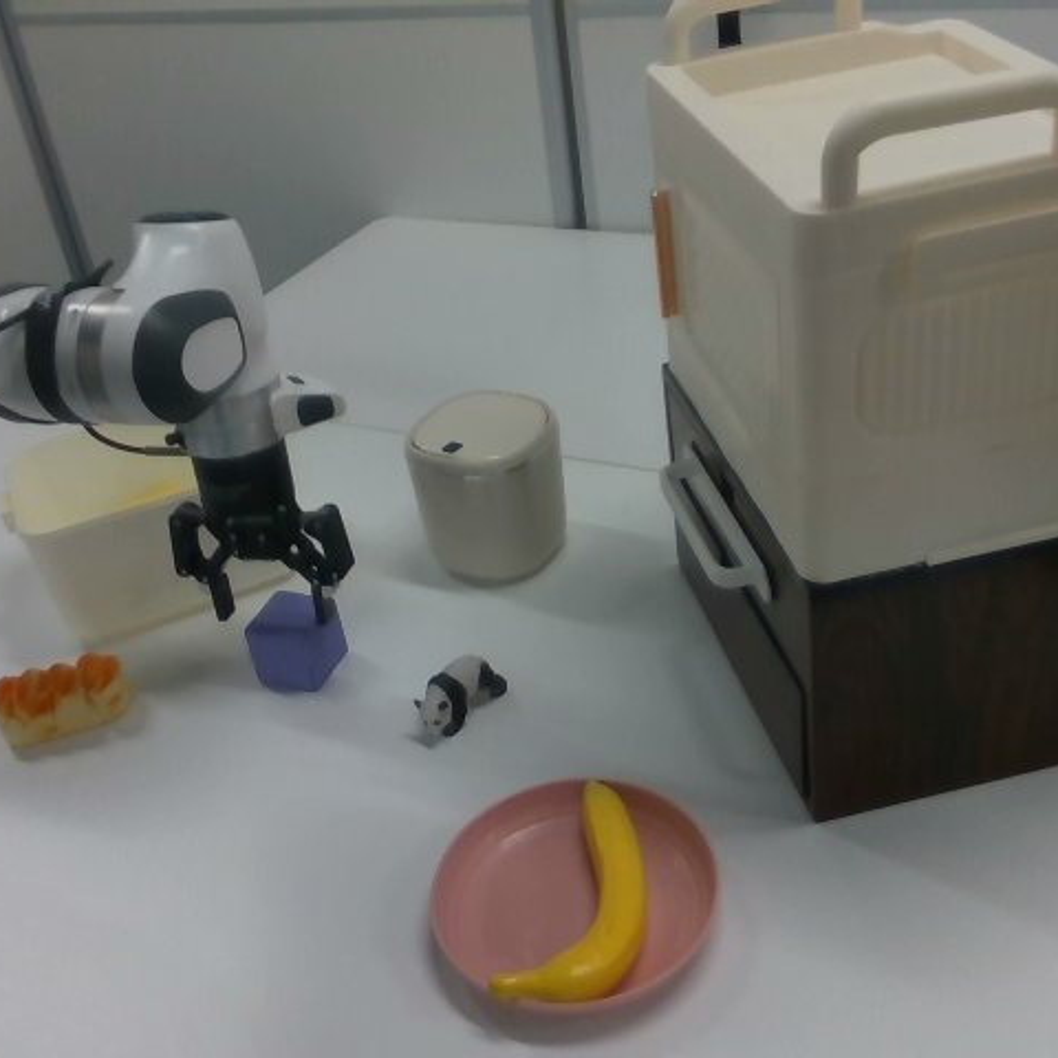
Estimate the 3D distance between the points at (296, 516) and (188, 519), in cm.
9.6
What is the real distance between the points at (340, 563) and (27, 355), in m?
0.294
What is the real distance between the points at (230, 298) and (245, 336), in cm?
3.3
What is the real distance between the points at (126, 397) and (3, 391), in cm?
9.6
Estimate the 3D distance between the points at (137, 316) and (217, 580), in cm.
29.9
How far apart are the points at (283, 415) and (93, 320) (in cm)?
17.6
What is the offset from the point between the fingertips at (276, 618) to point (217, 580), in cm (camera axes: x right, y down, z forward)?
-4.8, -3.2, -1.0
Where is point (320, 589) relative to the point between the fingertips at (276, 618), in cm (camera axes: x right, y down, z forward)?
4.3, -2.6, -3.4
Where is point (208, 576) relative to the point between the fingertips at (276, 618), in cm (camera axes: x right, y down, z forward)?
-5.4, -3.6, -2.0
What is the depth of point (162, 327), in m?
0.899
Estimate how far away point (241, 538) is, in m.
1.096
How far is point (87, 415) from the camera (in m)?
0.936
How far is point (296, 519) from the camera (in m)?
1.082
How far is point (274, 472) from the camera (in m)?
1.055
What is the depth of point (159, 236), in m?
0.947
